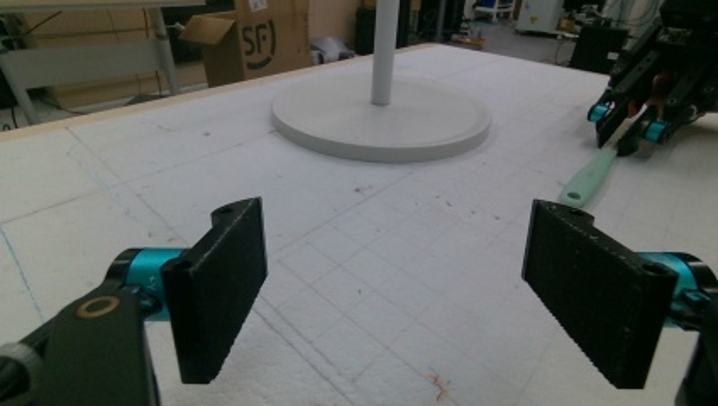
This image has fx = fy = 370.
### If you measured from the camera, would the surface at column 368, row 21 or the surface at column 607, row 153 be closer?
surface at column 607, row 153

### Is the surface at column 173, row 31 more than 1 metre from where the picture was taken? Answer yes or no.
Yes

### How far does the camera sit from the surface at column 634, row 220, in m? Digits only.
0.228

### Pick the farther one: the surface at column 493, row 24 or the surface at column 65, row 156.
surface at column 493, row 24

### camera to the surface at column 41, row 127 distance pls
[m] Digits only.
0.312

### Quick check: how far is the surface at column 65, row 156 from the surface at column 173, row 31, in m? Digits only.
2.408

